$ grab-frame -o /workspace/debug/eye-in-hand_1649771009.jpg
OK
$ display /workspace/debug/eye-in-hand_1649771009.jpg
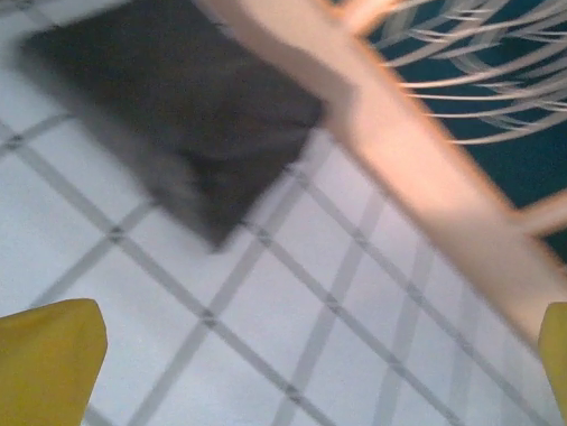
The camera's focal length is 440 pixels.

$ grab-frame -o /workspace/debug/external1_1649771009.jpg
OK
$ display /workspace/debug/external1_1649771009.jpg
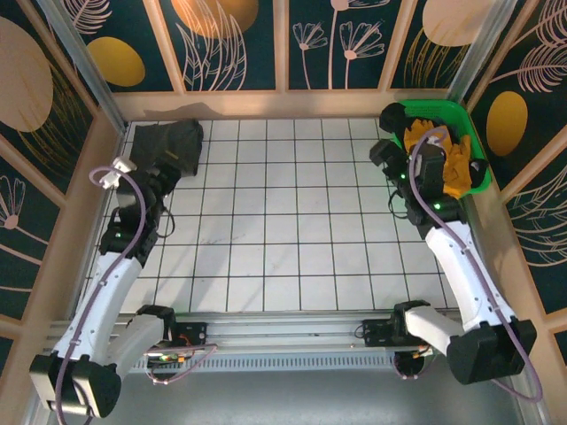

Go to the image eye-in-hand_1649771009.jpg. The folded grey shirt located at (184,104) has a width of 8.5 inches.
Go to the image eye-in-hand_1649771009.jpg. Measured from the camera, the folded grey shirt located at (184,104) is 15.2 inches away.
